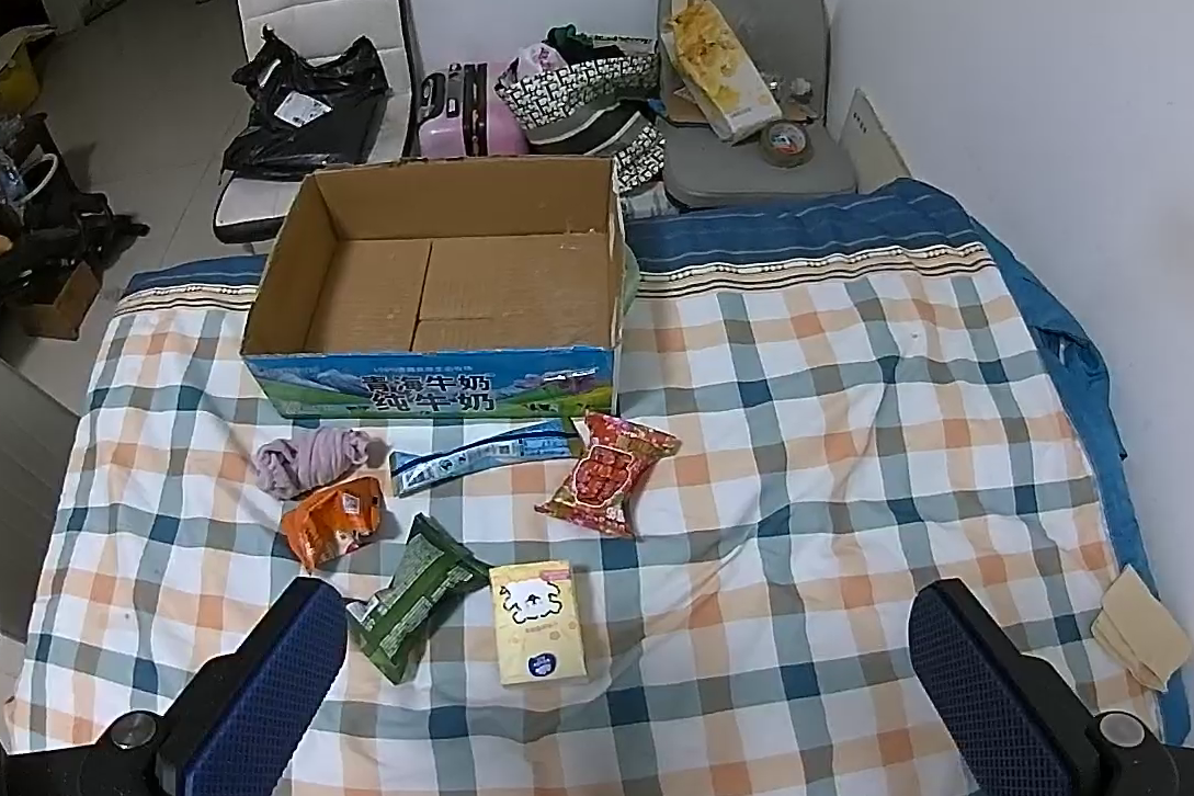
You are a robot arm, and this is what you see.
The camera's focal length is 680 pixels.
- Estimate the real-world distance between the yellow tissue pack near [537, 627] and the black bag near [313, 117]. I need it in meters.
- ~1.268 meters
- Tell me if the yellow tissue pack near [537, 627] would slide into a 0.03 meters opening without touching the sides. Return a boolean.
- false
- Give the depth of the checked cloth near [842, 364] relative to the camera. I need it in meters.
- ~0.649 meters
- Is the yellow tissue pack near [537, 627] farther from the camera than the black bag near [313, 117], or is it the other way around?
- the black bag
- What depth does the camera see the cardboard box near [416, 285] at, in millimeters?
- ~704 millimeters
